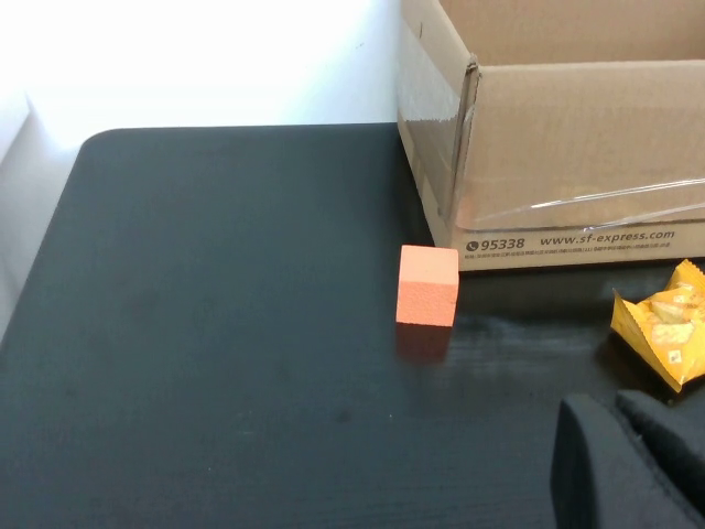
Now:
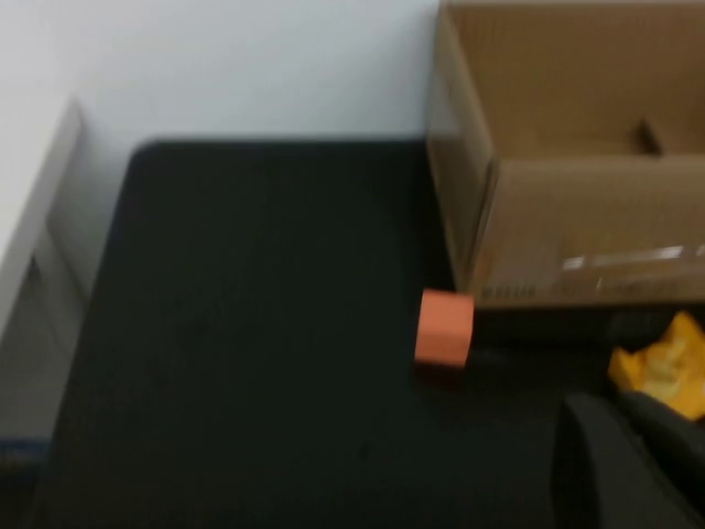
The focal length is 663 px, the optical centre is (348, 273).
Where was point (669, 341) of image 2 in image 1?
[674, 287]
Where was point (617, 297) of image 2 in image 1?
[613, 248]
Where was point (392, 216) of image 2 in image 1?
[364, 190]
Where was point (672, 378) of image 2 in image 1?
[683, 319]
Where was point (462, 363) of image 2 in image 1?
[449, 322]
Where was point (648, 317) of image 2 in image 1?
[648, 270]
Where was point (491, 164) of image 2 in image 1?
[470, 68]
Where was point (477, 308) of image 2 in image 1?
[462, 267]
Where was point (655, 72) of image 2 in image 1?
[627, 41]
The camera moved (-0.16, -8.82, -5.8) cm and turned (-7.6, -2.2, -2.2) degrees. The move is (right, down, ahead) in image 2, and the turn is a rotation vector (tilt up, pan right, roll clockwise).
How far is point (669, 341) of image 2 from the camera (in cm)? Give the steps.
Same point in image 1: (674, 287)
Lens distortion: small
With the camera's turn undone = (674, 287) rotated by (7.6, 2.2, 2.2) degrees = (709, 212)
Disparity in y = 212 − 341 = -129 px
Pixels from centre = 212 − 273 = -61 px
Depth = (focal length × move down − pixels from centre × move ahead) ÷ disparity = (663 × (-8.82) − (-61) × (-5.8)) ÷ (-129) = (-5847.66 − 353.8) ÷ (-129) = -6201.46 ÷ (-129) = 48.1 cm
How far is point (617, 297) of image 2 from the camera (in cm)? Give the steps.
Same point in image 1: (613, 248)
Lens distortion: small
With the camera's turn undone = (613, 248) rotated by (7.6, 2.2, 2.2) degrees = (649, 169)
Disparity in y = 169 − 297 = -128 px
Pixels from centre = 169 − 273 = -104 px
Depth = (focal length × move down − pixels from centre × move ahead) ÷ disparity = (663 × (-8.82) − (-104) × (-5.8)) ÷ (-128) = (-5847.66 − 603.2) ÷ (-128) = -6450.86 ÷ (-128) = 50.4 cm
